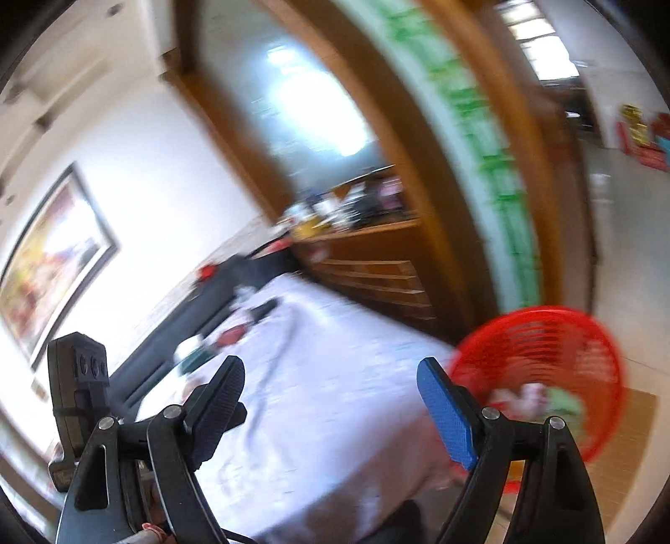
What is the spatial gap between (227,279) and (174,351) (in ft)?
2.321

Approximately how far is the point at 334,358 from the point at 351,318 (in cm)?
10.7

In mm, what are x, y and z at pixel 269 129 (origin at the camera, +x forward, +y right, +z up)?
(1014, -282, 755)

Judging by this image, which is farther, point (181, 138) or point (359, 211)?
point (181, 138)

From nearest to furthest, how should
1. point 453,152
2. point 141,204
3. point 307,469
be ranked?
point 307,469 < point 453,152 < point 141,204

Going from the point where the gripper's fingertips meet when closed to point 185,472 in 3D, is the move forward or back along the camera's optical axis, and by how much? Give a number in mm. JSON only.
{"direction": "back", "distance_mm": 82}

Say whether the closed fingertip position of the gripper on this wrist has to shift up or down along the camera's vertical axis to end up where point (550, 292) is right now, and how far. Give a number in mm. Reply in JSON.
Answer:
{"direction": "up", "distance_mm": 33}

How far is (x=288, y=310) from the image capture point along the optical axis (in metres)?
0.756

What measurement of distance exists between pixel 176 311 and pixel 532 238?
2.139 metres

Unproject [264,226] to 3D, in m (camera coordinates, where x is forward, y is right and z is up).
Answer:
(2.057, -0.547, 0.529)

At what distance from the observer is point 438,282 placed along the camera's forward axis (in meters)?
0.600

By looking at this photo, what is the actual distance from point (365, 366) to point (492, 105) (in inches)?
16.64

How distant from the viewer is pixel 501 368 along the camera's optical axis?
282mm

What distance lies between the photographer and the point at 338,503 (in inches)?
9.80

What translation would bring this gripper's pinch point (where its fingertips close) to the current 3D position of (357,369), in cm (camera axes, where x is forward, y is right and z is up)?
(27.7, 4.3, -9.3)

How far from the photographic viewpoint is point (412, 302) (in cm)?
76.1

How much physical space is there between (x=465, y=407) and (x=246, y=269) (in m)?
1.870

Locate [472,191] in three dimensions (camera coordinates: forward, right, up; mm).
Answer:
(483, 319, 222)

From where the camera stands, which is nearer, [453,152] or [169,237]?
[453,152]

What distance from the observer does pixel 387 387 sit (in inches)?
13.31

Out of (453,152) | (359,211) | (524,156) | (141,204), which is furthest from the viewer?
(141,204)

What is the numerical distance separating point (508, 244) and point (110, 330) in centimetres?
265.4

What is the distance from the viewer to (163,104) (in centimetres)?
143.3

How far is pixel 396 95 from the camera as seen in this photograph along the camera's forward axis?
0.388 meters

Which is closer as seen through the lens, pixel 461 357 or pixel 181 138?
pixel 461 357

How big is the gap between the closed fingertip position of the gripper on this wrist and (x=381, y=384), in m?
0.252

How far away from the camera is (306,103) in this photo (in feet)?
2.257
